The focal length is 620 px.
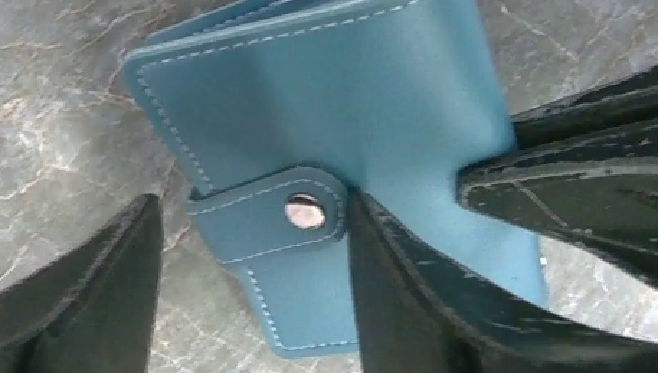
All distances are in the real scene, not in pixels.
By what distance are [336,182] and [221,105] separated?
0.033 metres

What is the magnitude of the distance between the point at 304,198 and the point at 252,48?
40 mm

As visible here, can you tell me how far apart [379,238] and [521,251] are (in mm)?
58

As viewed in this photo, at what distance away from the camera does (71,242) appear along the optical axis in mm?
168

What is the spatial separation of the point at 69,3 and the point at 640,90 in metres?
0.131

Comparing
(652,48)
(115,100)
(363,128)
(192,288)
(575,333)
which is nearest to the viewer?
(575,333)

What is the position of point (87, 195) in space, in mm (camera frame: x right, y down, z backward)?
(-67, 2, -165)

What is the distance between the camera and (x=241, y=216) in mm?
149

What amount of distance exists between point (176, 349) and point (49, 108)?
80 millimetres

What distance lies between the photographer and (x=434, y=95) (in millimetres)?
127

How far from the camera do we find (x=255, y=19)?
125 mm

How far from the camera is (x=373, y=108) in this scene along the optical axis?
0.129m

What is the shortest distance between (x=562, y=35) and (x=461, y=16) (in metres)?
0.086

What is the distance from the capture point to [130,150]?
0.542 feet

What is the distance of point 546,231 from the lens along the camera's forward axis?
0.475ft

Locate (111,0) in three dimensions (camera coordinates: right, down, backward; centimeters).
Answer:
(-5.6, -4.8, -15.3)

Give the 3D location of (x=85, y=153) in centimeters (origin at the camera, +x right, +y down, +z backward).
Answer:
(-6.6, -0.9, -16.2)

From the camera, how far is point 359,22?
0.375 feet

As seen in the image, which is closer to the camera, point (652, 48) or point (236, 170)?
point (236, 170)

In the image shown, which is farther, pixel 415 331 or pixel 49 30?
pixel 49 30

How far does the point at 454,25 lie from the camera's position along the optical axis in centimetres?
11.9

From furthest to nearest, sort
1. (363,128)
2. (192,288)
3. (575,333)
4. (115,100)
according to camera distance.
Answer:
(192,288)
(115,100)
(363,128)
(575,333)
